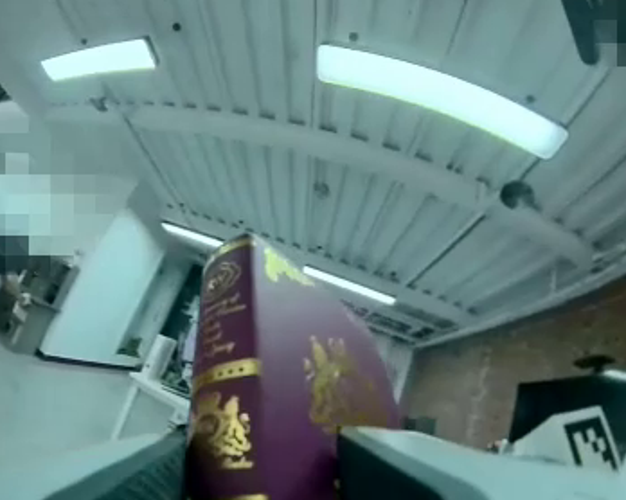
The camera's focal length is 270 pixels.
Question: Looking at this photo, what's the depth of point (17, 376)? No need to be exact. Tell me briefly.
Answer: Estimated at 1.4m.

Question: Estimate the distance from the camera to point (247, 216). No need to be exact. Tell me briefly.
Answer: 3.6m.

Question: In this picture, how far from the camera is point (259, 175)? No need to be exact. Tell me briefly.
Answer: 2.8m or so.

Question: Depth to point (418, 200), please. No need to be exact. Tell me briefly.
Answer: 2.4m or so.

